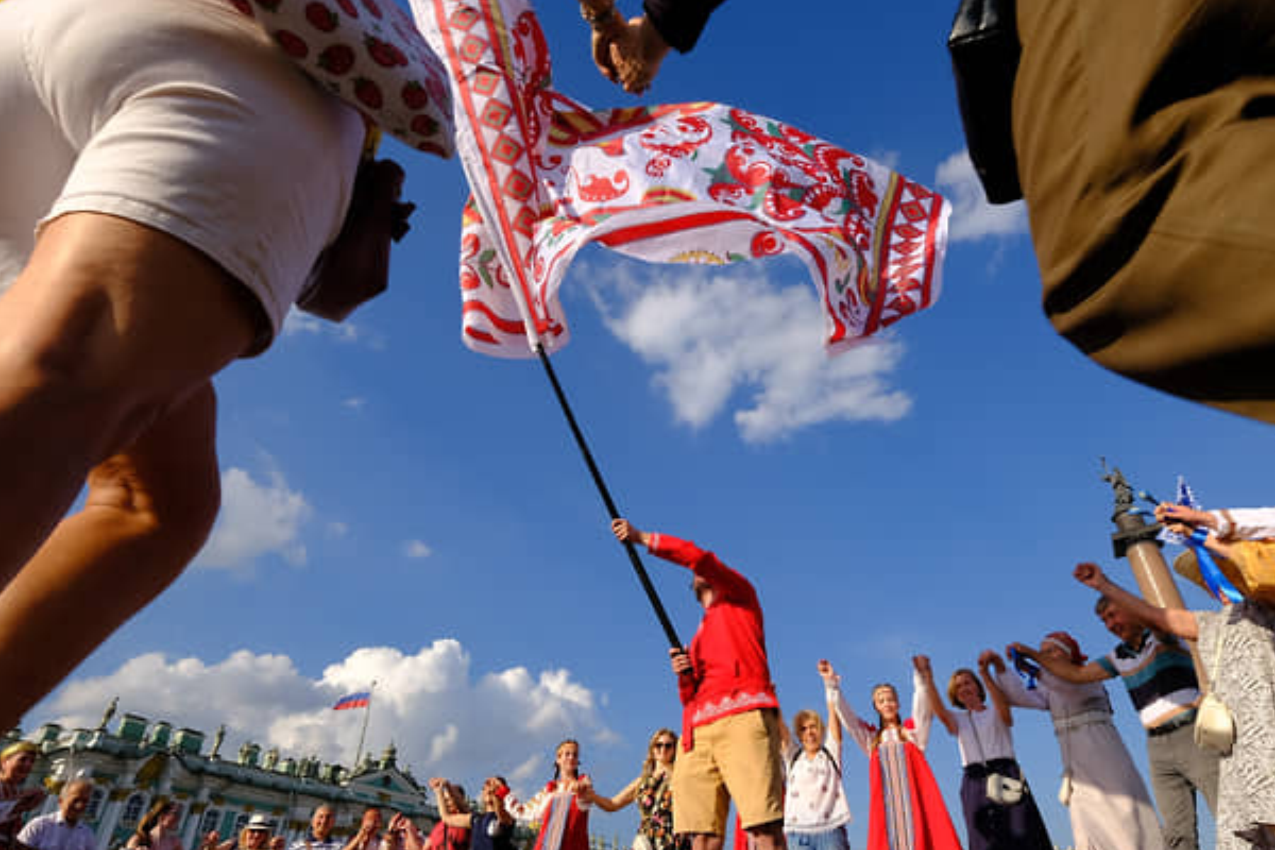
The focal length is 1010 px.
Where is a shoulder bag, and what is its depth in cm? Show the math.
Position in the image: (360, 243)
Endpoints: (326, 317), (398, 164)
Size in pixels = √((398 − 326)² + (317 − 164)²) = 169 px
Actual size ≈ 22.8 cm
Distance from the camera = focal length × actual size ÷ size in pixels = 1010 × 22.8 ÷ 169 = 136.3 cm
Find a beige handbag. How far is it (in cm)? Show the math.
Position in the image: (1214, 715)
Endpoints: (1220, 636), (1220, 755)
Size in pixels = 755 − 636 = 119 px
Actual size ≈ 38.5 cm
Distance from the camera = focal length × actual size ÷ size in pixels = 1010 × 38.5 ÷ 119 = 326.8 cm
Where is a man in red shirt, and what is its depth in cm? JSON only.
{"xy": [725, 761], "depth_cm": 296.8}
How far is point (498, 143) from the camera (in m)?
3.425
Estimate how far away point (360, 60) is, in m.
1.202
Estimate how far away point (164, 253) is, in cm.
107.8
